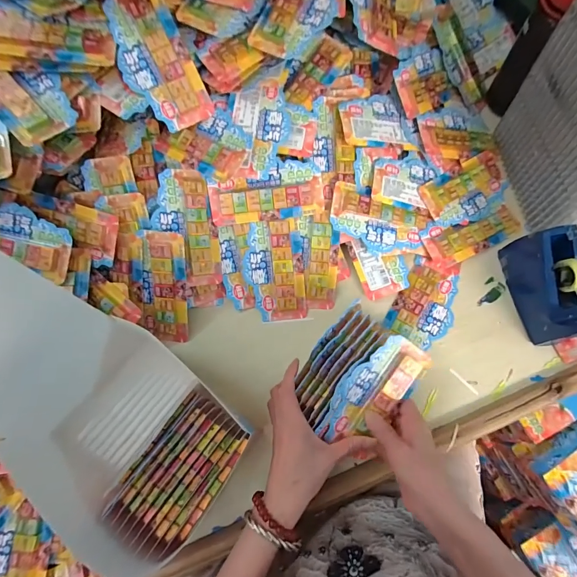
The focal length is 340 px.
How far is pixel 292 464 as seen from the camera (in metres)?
0.336

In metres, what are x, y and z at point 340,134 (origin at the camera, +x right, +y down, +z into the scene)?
(0.068, -0.197, 0.444)

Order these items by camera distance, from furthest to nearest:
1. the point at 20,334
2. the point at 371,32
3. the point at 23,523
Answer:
the point at 371,32
the point at 23,523
the point at 20,334

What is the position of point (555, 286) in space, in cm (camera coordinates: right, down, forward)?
(30.9, -0.2, 37.6)

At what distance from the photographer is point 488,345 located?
0.431 m

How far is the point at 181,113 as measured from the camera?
429 millimetres

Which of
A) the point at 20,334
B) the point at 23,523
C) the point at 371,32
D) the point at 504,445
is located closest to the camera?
the point at 20,334

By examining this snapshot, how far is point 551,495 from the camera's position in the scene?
614 millimetres

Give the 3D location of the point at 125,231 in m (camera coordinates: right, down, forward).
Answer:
(-0.194, -0.067, 0.427)

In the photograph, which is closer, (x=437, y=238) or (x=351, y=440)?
(x=351, y=440)

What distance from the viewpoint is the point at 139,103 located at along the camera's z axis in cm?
42.8

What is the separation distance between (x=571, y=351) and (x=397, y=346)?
23.8 cm

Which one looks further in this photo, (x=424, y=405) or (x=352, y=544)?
(x=424, y=405)

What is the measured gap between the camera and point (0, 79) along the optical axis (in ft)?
1.295

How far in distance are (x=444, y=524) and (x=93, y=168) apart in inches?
21.24

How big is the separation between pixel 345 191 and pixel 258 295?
0.584ft

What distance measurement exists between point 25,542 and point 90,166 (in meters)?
0.436

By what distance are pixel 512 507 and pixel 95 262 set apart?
3.531ft

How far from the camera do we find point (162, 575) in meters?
0.372

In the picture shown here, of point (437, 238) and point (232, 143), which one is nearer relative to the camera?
point (232, 143)

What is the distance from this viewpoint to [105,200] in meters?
0.432

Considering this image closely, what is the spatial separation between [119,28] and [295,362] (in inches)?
16.72

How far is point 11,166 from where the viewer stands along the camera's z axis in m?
0.385
